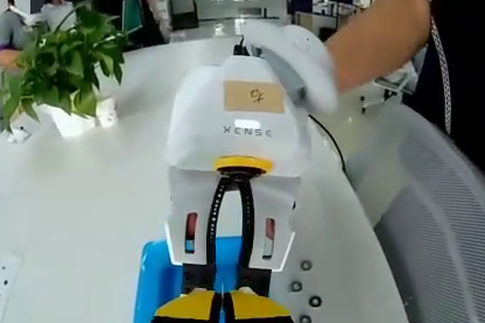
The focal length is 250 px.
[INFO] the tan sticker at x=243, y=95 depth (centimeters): 9.6
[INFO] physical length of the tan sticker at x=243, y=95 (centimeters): 2.4
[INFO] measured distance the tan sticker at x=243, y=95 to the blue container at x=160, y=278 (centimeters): 25.4
